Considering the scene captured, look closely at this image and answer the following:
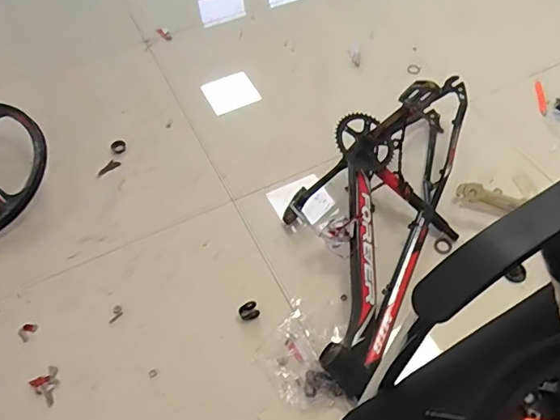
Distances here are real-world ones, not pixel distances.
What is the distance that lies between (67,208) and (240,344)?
2.093ft

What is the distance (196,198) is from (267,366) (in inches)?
20.24

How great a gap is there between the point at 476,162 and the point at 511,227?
3.158 feet

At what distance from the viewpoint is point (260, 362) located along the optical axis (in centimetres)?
104.3

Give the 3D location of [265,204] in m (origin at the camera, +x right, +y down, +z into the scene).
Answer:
(-0.040, -0.016, 1.322)

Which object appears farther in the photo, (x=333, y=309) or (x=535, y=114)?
(x=535, y=114)

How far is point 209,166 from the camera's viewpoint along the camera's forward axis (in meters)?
1.39

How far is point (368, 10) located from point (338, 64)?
0.820ft

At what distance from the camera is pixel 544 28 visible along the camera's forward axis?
167.9 cm

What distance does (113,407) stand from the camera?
1019 mm

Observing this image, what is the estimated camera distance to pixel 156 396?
3.368 feet

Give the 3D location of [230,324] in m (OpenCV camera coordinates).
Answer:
(-0.111, 0.259, 1.100)

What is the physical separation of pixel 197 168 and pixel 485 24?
1.19 metres

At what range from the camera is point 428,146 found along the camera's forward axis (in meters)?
1.41

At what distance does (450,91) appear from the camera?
4.265ft

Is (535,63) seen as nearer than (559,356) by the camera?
No

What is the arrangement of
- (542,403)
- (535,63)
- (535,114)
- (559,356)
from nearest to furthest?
(559,356)
(542,403)
(535,114)
(535,63)

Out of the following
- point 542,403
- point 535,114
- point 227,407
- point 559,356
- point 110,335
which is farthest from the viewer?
point 535,114

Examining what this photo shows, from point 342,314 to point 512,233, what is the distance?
68.2 cm

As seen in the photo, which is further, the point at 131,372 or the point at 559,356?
the point at 131,372

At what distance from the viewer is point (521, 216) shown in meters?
0.45

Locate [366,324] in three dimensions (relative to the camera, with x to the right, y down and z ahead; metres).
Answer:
(0.187, 0.243, 1.010)

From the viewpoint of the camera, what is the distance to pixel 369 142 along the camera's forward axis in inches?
46.26
